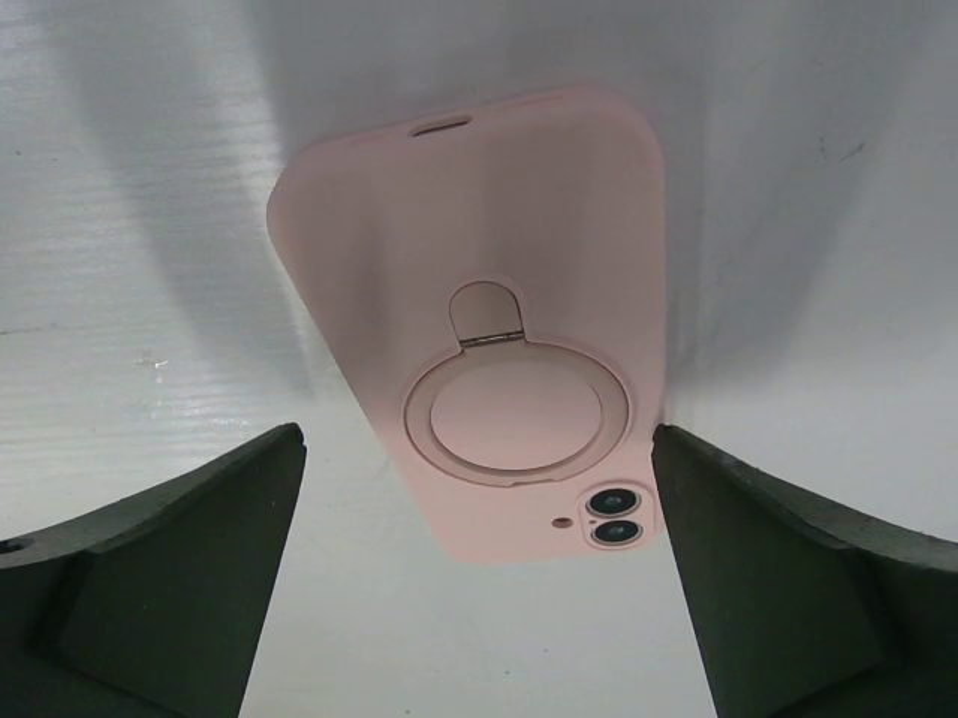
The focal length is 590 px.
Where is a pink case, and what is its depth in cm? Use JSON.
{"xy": [473, 253], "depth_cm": 11.9}
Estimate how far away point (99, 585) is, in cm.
7.1
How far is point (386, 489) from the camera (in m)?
0.183
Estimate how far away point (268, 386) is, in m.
0.151
